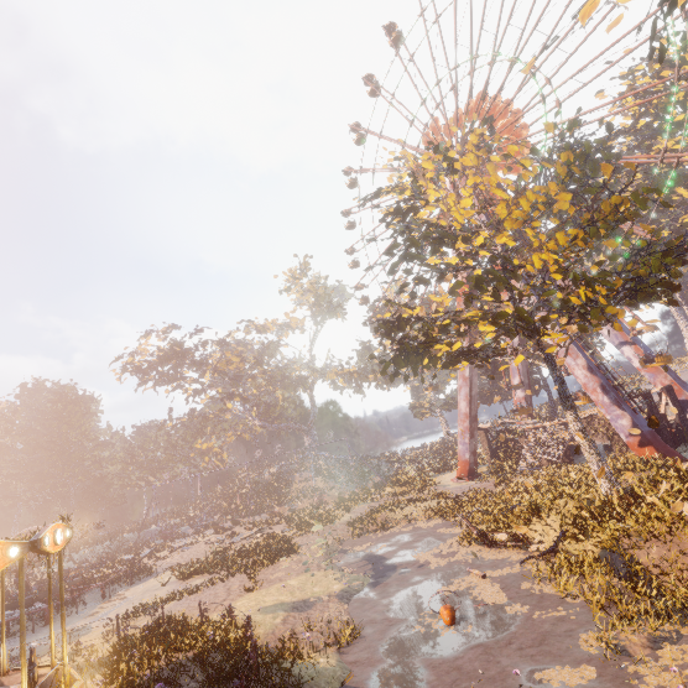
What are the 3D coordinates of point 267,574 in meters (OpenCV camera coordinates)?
(-3.91, 11.66, 20.16)

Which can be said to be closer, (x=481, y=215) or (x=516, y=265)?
(x=516, y=265)

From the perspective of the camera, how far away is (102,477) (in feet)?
215

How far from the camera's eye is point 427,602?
556 inches

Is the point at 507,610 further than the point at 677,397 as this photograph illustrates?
No

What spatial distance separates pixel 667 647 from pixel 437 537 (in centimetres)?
1357

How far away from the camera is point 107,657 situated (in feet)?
47.6

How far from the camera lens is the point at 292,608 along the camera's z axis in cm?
1553

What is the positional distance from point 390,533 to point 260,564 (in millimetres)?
7927

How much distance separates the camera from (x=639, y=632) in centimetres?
950

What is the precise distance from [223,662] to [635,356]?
32365 mm

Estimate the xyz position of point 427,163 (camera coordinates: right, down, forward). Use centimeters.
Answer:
(405, -888, 1945)

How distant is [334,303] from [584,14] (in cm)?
5546

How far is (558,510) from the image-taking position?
16.9 meters

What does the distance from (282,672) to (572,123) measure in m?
22.0

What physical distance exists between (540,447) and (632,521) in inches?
659

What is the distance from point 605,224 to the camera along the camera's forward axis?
585 inches

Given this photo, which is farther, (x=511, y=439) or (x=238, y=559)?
(x=511, y=439)

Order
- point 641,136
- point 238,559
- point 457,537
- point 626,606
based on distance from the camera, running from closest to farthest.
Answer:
point 626,606 → point 457,537 → point 238,559 → point 641,136

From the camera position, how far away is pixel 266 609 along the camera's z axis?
15.5 meters

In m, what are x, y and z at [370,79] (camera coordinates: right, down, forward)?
(3.21, -33.11, 49.00)

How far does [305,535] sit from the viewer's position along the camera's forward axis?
90.8 feet

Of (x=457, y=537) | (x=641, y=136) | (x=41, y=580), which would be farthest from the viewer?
(x=641, y=136)
